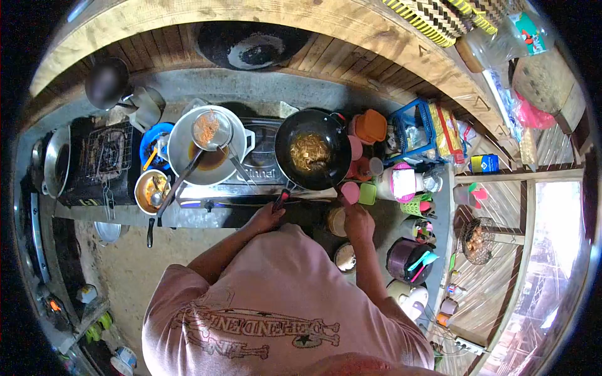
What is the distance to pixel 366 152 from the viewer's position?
1019 millimetres

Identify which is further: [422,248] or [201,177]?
[422,248]

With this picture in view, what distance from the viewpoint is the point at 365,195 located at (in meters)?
0.979

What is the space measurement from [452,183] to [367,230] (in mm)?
829

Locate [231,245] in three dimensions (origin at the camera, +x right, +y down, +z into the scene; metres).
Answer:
(-0.200, 0.138, 0.493)

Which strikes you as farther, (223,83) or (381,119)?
(381,119)

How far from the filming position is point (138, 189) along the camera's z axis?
0.608m

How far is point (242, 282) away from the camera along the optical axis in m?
0.278

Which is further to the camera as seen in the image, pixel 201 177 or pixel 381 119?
pixel 381 119

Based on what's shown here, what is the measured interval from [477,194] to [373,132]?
731 millimetres

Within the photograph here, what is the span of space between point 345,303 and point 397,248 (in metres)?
0.916

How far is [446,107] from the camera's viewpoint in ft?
2.113

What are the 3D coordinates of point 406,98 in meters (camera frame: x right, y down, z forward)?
(0.495, -0.472, 0.749)

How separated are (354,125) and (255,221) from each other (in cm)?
68.5

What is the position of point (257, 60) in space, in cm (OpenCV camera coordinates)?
(-12.0, -34.5, 39.4)

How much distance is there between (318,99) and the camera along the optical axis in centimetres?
84.6

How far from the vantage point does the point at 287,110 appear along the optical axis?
0.864 meters

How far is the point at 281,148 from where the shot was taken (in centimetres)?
66.4

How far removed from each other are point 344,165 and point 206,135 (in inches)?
20.75

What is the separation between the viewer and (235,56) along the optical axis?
353 millimetres

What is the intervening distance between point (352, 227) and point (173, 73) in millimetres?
850
